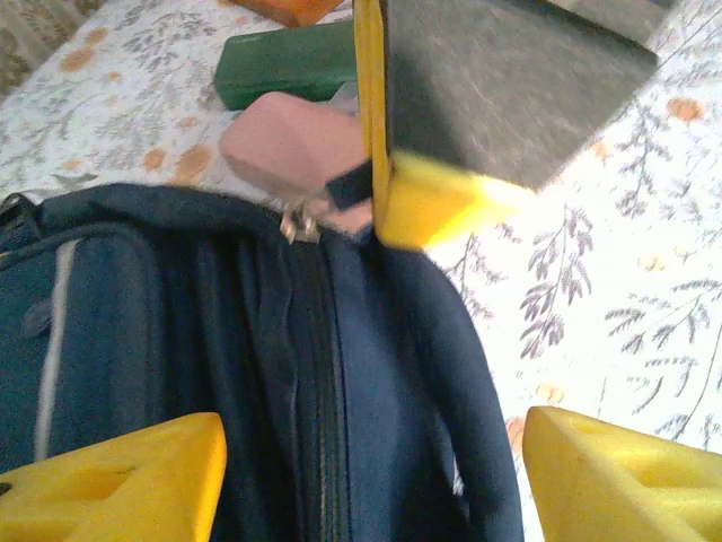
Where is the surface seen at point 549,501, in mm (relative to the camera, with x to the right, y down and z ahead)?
(35, 43, 81)

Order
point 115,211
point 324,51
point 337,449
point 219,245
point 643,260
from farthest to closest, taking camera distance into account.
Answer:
point 324,51
point 643,260
point 115,211
point 219,245
point 337,449

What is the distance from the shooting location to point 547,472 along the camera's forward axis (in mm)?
82

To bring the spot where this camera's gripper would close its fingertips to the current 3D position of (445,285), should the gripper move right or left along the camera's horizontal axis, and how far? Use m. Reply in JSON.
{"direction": "right", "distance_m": 0.022}

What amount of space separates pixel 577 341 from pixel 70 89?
20.08 inches

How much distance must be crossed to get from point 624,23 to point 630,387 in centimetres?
19.1

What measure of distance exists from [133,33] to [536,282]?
1.616 ft

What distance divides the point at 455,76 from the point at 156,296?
0.120 m

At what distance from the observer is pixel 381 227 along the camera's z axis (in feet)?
0.380

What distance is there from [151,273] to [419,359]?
9.7 cm

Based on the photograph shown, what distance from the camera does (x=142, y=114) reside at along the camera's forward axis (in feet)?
1.308

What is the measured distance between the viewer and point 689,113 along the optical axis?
0.294 meters

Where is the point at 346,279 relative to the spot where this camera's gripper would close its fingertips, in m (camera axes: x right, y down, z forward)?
(-0.007, -0.032, 0.026)

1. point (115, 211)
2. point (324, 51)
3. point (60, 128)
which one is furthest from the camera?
point (60, 128)

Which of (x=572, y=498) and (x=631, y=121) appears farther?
(x=631, y=121)

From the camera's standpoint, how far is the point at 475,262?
267mm

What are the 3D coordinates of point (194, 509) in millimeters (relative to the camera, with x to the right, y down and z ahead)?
(-32, 44, 81)

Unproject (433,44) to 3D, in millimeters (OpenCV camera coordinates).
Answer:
(12, -40, 78)

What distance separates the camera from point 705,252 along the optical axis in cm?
24.5

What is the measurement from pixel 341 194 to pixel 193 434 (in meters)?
0.067

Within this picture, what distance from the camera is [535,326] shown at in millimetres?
241

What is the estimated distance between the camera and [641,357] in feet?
0.735

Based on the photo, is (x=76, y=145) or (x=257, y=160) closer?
(x=257, y=160)

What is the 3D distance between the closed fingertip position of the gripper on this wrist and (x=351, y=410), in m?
0.013

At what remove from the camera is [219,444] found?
92 millimetres

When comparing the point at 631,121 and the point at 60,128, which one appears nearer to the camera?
the point at 631,121

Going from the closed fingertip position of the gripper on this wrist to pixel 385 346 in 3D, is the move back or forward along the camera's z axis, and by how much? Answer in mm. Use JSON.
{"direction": "forward", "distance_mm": 28}
